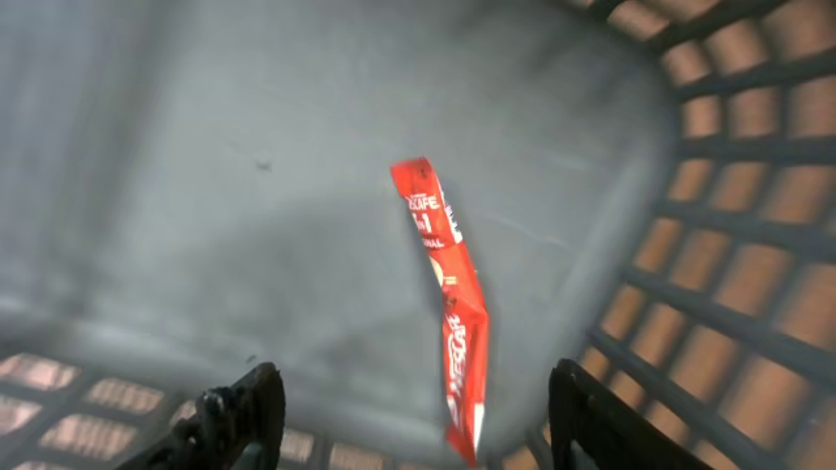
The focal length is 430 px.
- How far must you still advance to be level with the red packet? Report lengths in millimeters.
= 120
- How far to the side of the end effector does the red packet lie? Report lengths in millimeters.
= left 2
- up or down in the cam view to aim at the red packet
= up
